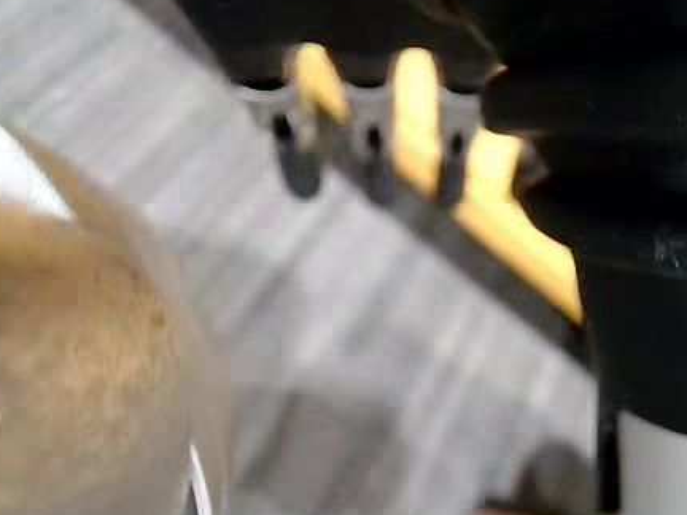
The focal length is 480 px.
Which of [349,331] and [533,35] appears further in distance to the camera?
[349,331]

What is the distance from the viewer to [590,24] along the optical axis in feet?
0.178

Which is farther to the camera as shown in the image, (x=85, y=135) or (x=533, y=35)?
(x=85, y=135)

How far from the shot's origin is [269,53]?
0.110m

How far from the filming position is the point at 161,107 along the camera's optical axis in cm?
61.1

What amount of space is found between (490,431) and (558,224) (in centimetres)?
64.9

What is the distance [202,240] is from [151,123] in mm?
147

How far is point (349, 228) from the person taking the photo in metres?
0.649

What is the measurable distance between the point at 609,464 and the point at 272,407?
0.515 m

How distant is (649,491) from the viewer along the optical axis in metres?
0.065

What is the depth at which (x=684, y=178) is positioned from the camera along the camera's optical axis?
5.2cm

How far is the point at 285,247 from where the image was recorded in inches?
24.14

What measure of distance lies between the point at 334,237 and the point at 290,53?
1.729ft

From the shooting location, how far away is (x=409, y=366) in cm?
62.5

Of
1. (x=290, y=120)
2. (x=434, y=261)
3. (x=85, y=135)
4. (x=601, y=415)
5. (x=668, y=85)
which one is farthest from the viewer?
(x=434, y=261)

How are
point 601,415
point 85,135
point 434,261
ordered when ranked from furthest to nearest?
point 434,261
point 85,135
point 601,415

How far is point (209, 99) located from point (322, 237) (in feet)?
0.702

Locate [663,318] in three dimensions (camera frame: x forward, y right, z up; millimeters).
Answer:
(56, 40, -8)

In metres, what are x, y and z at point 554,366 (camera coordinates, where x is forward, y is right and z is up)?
(0.704, 0.325, -0.167)

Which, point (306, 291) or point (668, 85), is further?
point (306, 291)

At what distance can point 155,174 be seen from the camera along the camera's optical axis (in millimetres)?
586

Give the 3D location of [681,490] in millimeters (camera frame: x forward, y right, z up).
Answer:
(60, 47, -32)

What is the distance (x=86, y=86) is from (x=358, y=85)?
553 millimetres
